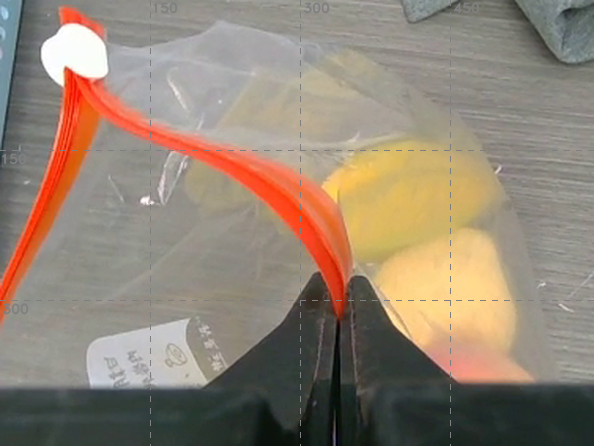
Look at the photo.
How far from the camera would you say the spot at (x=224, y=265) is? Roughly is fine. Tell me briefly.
Approximately 15 inches.
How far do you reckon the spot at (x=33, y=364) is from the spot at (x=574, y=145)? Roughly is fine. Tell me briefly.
Looks like 14 inches.
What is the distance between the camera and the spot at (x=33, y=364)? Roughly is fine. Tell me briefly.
About 15 inches.
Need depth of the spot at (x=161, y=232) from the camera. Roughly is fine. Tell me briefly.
15 inches from the camera.
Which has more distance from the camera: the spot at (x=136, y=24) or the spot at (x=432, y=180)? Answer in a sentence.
The spot at (x=136, y=24), it's more distant.
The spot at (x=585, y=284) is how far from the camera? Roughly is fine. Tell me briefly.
Close to 13 inches.
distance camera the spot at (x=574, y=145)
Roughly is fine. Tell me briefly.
About 14 inches.
